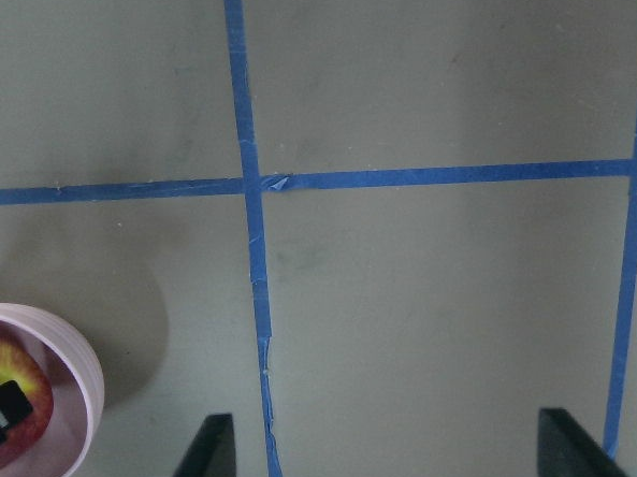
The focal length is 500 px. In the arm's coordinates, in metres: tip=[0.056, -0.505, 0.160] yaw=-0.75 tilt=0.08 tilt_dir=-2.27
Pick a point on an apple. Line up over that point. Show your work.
Apple: pixel (19, 367)
Going straight down, the gripper lands at: (365, 288)
Error right in the image ≈ -0.196 m
Error up in the image ≈ -0.028 m
Image right, in the arm's axes = (cos(yaw), sin(yaw)) = (cos(-0.75), sin(-0.75)) = (0.732, -0.682)
Image up, in the arm's axes = (-sin(yaw), cos(yaw)) = (0.682, 0.732)
Move = error right × image right + error up × image up = -0.196 × (0.732, -0.682) + (-0.028) × (0.682, 0.732) = (-0.163, 0.113) m
Goal = tip + move = (0.056, -0.505) + (-0.163, 0.113) = (-0.107, -0.392) m
Length of the move = √((-0.163)² + 0.113²) = 0.198 m
Already lined up (within 0.02 m)? 0.198 ≥ 0.02, so no
